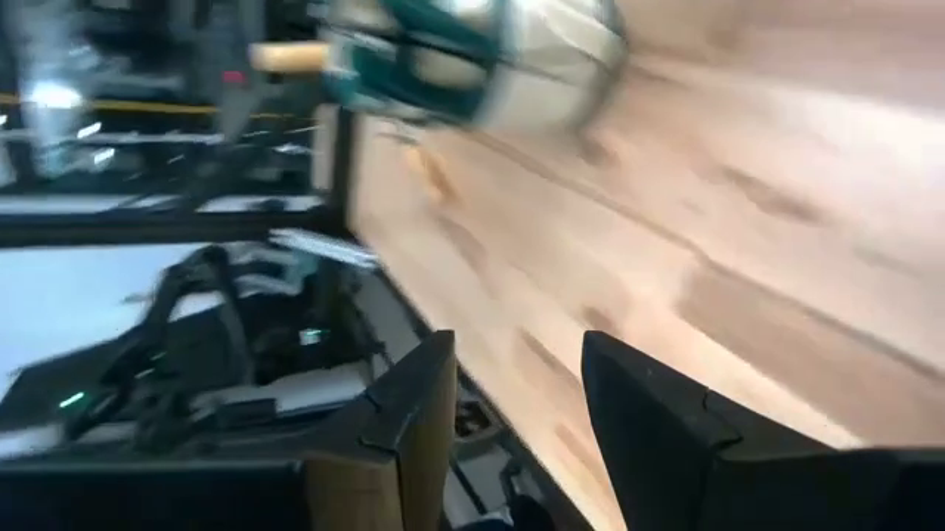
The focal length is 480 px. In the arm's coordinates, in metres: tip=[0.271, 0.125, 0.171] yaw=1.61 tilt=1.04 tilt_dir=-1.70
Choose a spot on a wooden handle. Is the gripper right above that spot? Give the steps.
Wooden handle: pixel (284, 58)
Where the gripper would land: (879, 265)
Offset right in the image ≈ -0.289 m
Offset up in the image ≈ 0.111 m
Image right, in the arm's axes = (cos(yaw), sin(yaw)) = (cos(1.61), sin(1.61)) = (-0.039, 0.999)
Image up, in the arm's axes = (-sin(yaw), cos(yaw)) = (-0.999, -0.039)
Move = offset right * image right + offset up * image up = -0.289 * (-0.039, 0.999) + 0.111 * (-0.999, -0.039) = (-0.100, -0.293) m
New position = tip + move = (0.271, 0.125) + (-0.100, -0.293) = (0.171, -0.168) m
Length of the move = sqrt((-0.100)^2 + (-0.293)^2) = 0.310 m
Lined up (within 0.02 m)? 0.310 >= 0.02, so no
